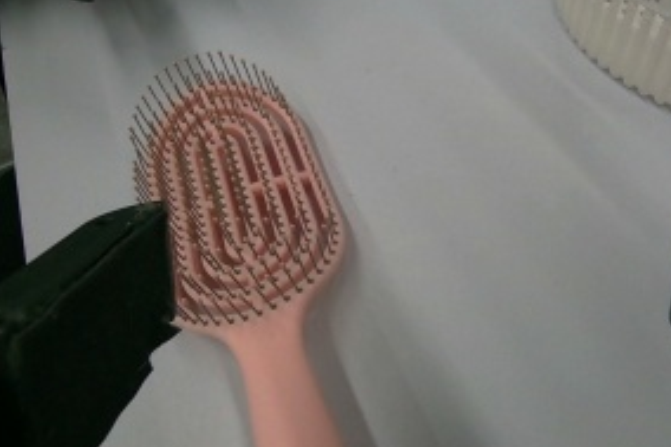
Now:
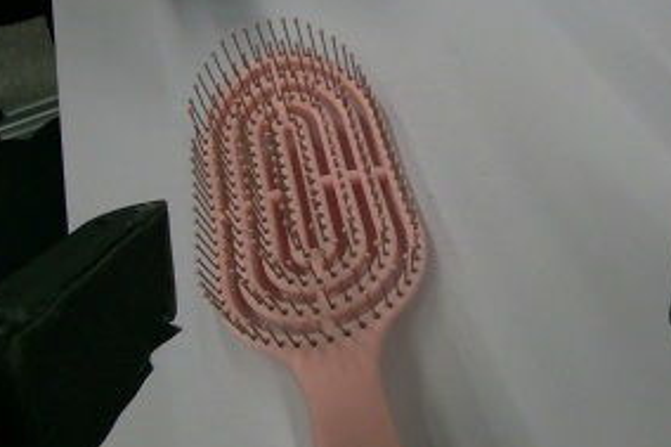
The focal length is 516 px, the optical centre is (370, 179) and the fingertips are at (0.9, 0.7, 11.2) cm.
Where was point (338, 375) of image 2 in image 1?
[266, 342]
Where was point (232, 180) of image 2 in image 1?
[173, 195]
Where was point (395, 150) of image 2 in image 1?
[316, 157]
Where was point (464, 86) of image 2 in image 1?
[375, 99]
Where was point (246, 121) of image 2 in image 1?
[183, 144]
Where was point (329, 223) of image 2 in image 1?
[258, 221]
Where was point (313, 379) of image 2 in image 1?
[245, 348]
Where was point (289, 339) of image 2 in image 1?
[224, 318]
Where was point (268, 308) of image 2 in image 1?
[206, 296]
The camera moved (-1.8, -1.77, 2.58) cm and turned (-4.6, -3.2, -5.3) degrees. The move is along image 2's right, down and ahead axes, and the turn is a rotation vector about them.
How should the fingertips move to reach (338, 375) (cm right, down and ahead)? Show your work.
Match in image 1: (266, 342)
Lens distortion: small
Without the rotation = (266, 342) rotated by (4.6, 3.2, 5.3) degrees = (285, 288)
Parallax in y = 288 - 375 = -87 px
Pixels from centre = 288 - 179 = 109 px
Depth = (focal length * move down - pixels from centre * move ahead) / parallax = (516 * (-1.77) - 109 * 2.58) / (-87) = (-913.32 - 281.22) / (-87) = -1194.54 / (-87) = 13.7 cm
Right of the camera = (x - centre x) * depth / focal length = (338 - 370) * 13.7 / 516 = -0.8 cm
Down from the camera = (y - centre y) * depth / focal length = (375 - 179) * 13.7 / 516 = 5.2 cm
From the fingertips = (right, down, depth) - fingertips = (-0.8, 5.2, 13.7) - (0.9, 0.7, 11.2) = (-1.7, 4.5, 2.5) cm
Is that point where the fingertips would close? no
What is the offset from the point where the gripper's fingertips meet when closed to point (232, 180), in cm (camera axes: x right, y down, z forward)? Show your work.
Match in image 1: (173, 195)
Lens distortion: small
Without the rotation = (173, 195) rotated by (4.6, 3.2, 5.3) degrees = (206, 137)
Parallax in y = 137 - 180 = -43 px
Pixels from centre = 137 - 179 = -42 px
Depth = (focal length * move down - pixels from centre * move ahead) / parallax = (516 * (-1.77) - (-42) * 2.58) / (-43) = (-913.32 - (-108.36)) / (-43) = -804.96 / (-43) = 18.7 cm
Right of the camera = (x - centre x) * depth / focal length = (232 - 370) * 18.7 / 516 = -5.0 cm
Down from the camera = (y - centre y) * depth / focal length = (180 - 179) * 18.7 / 516 = 0.0 cm
From the fingertips = (right, down, depth) - fingertips = (-5.0, 0.0, 18.7) - (0.9, 0.7, 11.2) = (-5.9, -0.7, 7.5) cm
Is that point where the fingertips would close? no
